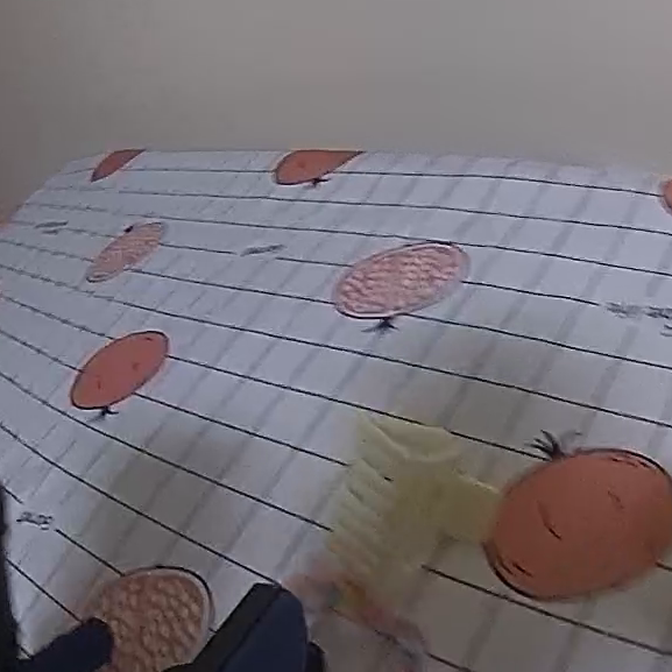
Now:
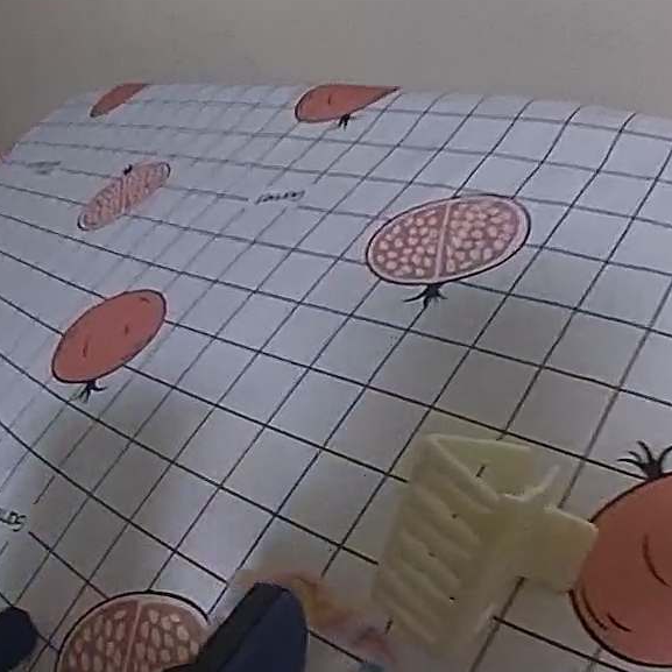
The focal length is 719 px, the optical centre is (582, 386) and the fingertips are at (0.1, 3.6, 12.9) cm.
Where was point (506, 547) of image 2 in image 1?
[429, 507]
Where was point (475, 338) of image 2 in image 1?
[419, 358]
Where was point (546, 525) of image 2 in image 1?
[462, 490]
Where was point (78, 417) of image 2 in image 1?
[96, 436]
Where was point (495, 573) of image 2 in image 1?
[421, 528]
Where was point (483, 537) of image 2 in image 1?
[408, 496]
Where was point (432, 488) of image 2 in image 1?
[369, 461]
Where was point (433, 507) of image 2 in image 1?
[370, 475]
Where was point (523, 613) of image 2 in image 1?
[447, 563]
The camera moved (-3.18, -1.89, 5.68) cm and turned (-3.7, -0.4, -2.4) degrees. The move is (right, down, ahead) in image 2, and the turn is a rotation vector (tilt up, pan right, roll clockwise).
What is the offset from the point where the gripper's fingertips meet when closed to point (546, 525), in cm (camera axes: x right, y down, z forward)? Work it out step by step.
Same point in image 1: (462, 490)
Lens distortion: small
With the camera's turn undone = (462, 490) rotated by (3.7, 0.4, 2.4) degrees = (465, 438)
Parallax in y = 438 - 525 = -87 px
Pixels from centre = 438 - 386 = 52 px
Depth = (focal length · move down - pixels from centre · move ahead) / parallax = (719 · (-1.89) - 52 · 5.68) / (-87) = (-1358.91 - 295.36) / (-87) = -1654.27 / (-87) = 19.0 cm
Right of the camera = (x - centre x) · depth / focal length = (546 - 582) · 19.0 / 719 = -1.0 cm
Down from the camera = (y - centre y) · depth / focal length = (525 - 386) · 19.0 / 719 = 3.7 cm
Offset = (right, down, depth) - fingertips = (-1.0, 3.7, 19.0) - (0.1, 3.6, 12.9) = (-1.1, 0.1, 6.1) cm
Between the fingers? no
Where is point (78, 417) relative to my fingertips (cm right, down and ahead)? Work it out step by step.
Same point in image 1: (96, 436)
Lens distortion: significant, but it mostly cancels in the depth
With the camera's turn undone = (96, 436) rotated by (3.7, 0.4, 2.4) degrees = (103, 369)
Parallax in y = 369 - 417 = -48 px
Pixels from centre = 369 - 386 = -17 px
Depth = (focal length · move down - pixels from centre · move ahead) / parallax = (719 · (-1.89) - (-17) · 5.68) / (-48) = (-1358.91 - (-96.56)) / (-48) = -1262.35 / (-48) = 26.3 cm
Right of the camera ≈ -22.5 cm
Down from the camera ≈ 1.4 cm
Offset = (right, down, depth) - fingertips = (-22.5, 1.4, 26.3) - (0.1, 3.6, 12.9) = (-22.6, -2.2, 13.4) cm
Between the fingers? no
